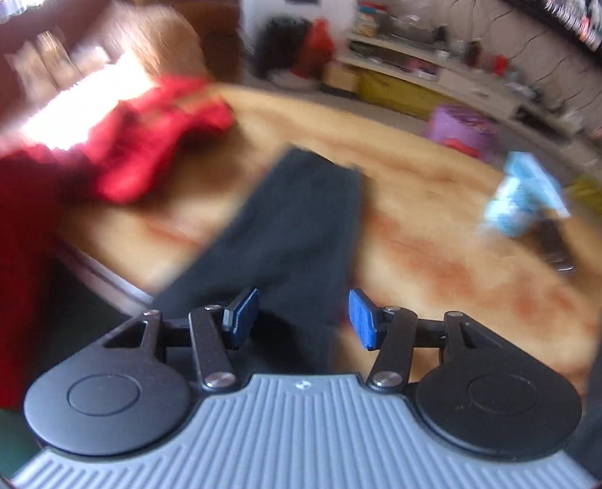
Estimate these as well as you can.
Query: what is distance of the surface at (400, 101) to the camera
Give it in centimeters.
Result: 134.6
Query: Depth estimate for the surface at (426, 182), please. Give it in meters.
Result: 0.276
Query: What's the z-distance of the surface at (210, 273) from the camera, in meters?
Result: 0.178
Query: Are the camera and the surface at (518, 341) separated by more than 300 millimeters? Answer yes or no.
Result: No.
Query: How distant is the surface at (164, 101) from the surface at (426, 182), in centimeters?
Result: 36.6
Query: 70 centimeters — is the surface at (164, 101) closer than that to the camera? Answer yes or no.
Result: Yes.
